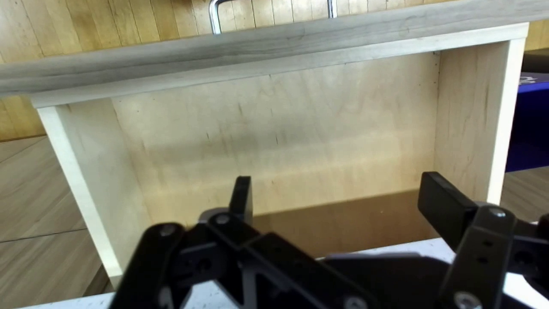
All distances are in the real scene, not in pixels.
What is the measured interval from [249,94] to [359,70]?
0.384 ft

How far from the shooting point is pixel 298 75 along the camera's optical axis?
32.2cm

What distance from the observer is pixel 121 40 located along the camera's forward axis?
0.931 meters

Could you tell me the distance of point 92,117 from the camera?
27.5 centimetres

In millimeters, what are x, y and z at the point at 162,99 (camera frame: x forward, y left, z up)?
(319, 117, 52)

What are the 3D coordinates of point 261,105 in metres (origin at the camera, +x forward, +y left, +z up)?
(0.331, 0.017, 0.048)

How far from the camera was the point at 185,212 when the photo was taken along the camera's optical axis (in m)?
0.370

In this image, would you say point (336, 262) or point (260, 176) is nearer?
point (336, 262)

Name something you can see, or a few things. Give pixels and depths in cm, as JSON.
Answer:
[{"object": "pulled-out drawer", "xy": [278, 128], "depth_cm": 34.2}]

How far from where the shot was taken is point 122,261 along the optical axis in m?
0.290

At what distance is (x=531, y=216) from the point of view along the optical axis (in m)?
0.331

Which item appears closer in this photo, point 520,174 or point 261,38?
point 261,38

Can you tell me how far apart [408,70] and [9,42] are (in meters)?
1.109

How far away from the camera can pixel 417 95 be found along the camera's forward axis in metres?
0.342

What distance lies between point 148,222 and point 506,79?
375mm

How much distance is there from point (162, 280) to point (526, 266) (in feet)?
0.397

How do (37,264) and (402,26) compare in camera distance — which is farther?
(37,264)
